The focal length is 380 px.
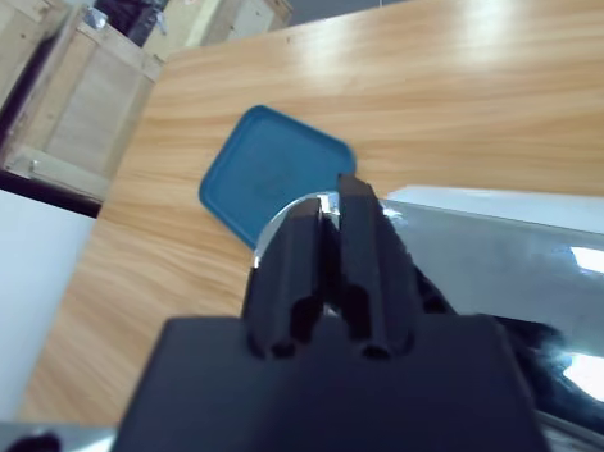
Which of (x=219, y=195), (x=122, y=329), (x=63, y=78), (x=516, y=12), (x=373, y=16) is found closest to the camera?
(x=516, y=12)

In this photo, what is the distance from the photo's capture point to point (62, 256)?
2.436ft

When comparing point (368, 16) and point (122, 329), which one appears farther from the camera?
point (122, 329)

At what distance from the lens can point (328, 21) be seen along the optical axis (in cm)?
49.7

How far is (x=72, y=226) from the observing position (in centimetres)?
75.0

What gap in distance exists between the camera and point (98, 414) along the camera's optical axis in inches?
21.25

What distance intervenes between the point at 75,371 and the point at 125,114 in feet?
3.37

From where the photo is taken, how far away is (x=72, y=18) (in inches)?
48.97

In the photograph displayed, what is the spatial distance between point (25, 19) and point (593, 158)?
5.227ft

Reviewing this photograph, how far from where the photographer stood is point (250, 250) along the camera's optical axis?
45.8cm

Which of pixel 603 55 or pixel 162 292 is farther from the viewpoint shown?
pixel 162 292

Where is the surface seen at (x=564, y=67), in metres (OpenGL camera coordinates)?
(0.221, 0.134, -0.303)

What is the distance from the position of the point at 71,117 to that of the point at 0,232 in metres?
0.72

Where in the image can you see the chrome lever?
(582,329)

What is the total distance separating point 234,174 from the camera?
0.52 meters

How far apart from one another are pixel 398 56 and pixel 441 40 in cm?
4.8

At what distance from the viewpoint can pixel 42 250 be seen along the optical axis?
0.72 meters

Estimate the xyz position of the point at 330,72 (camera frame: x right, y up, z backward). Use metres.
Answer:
(0.035, 0.189, -0.468)
